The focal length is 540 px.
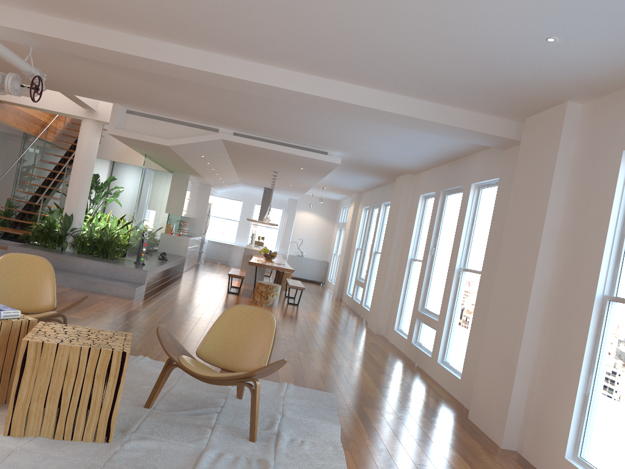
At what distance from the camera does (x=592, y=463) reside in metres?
3.50

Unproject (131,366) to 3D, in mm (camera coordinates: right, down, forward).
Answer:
(-1500, 1095, 4486)

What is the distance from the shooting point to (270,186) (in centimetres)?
1469

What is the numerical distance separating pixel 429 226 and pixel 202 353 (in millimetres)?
4520

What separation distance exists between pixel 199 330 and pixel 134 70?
303 cm

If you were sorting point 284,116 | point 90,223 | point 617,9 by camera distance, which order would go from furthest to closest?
point 90,223 > point 284,116 > point 617,9

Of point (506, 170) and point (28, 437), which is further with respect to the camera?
point (506, 170)

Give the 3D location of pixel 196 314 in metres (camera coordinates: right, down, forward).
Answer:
(-1.62, 1.11, 7.54)

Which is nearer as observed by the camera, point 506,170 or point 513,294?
point 513,294

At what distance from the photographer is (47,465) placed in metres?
2.64

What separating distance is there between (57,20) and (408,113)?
3215 mm

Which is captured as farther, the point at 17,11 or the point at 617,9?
the point at 17,11

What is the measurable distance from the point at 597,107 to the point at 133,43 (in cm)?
387

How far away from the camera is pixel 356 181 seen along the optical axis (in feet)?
37.0

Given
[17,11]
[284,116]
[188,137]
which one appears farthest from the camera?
[188,137]

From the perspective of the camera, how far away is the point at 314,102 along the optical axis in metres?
5.19

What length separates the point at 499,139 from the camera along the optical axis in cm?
523

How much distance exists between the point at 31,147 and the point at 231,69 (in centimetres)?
749

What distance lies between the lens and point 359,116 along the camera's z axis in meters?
5.39

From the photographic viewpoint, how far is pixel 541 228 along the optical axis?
431 cm

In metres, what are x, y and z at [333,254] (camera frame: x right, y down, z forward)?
(0.65, 0.61, 16.70)

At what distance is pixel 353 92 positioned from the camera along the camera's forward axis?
497 cm

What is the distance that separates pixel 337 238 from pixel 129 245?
8256 mm
